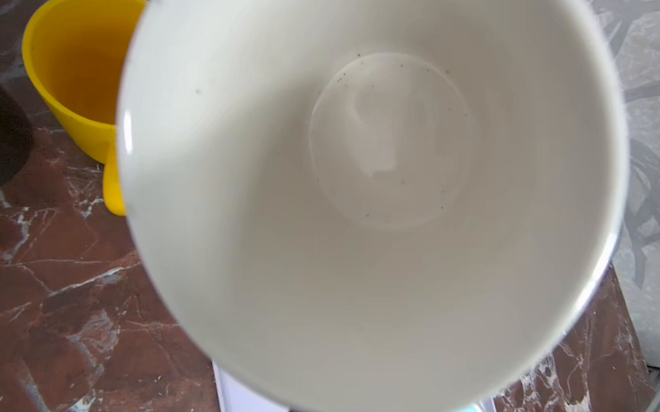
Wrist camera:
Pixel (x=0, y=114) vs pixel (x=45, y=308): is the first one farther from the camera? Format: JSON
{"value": false}
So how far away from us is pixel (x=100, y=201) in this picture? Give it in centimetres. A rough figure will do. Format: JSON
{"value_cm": 27}
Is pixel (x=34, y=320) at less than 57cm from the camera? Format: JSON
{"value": true}
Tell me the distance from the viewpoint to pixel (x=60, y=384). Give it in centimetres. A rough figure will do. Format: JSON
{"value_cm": 25}
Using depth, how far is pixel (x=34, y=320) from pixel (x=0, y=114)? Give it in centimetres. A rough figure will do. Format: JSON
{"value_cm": 13}
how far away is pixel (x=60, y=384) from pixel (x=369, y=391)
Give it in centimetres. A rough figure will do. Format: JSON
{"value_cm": 27}
